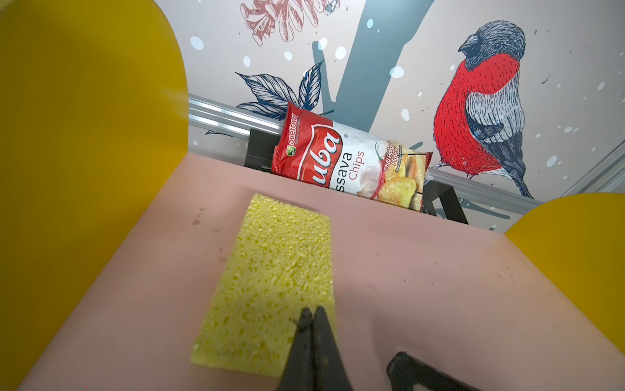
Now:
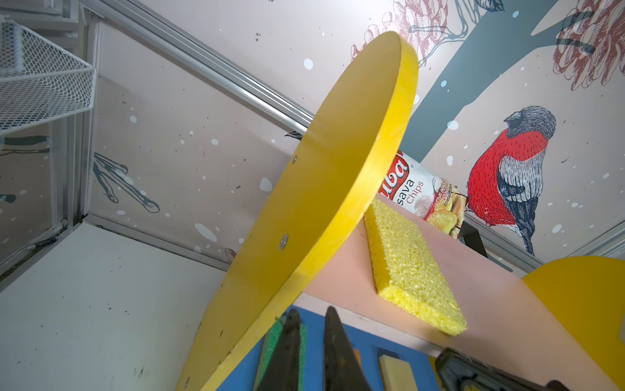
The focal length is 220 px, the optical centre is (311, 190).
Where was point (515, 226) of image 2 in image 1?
[501, 169]
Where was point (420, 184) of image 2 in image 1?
[360, 155]
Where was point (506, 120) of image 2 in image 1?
[461, 49]
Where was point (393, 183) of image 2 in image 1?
[326, 161]
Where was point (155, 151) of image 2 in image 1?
hidden
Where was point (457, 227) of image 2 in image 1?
[418, 192]
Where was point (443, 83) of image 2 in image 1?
[370, 23]
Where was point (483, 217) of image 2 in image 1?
[462, 169]
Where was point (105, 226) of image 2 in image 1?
hidden
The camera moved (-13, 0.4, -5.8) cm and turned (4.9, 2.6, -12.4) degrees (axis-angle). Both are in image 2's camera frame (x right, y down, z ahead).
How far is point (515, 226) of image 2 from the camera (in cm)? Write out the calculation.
In image 1: (501, 169)
Lens distortion: small
Corrected for the turn = (501, 169) rotated by (-4.9, -2.6, 12.4) degrees = (483, 227)
Parallax in x = 483 - 515 = -32 px
Pixels from centre = 483 - 311 = 172 px
Depth = (focal length × move right - pixels from centre × move ahead) / parallax = (220 × (-13) - 172 × (-5.8)) / (-32) = (-2860 - (-997.6)) / (-32) = -1862.4 / (-32) = 58.2 cm
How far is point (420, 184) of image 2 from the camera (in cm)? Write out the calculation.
In image 1: (360, 155)
Lens distortion: small
Corrected for the turn = (360, 155) rotated by (-4.9, -2.6, 12.4) degrees = (354, 184)
Parallax in x = 354 - 420 = -66 px
Pixels from centre = 354 - 311 = 43 px
Depth = (focal length × move right - pixels from centre × move ahead) / parallax = (220 × (-13) - 43 × (-5.8)) / (-66) = (-2860 - (-249.4)) / (-66) = -2610.6 / (-66) = 39.6 cm
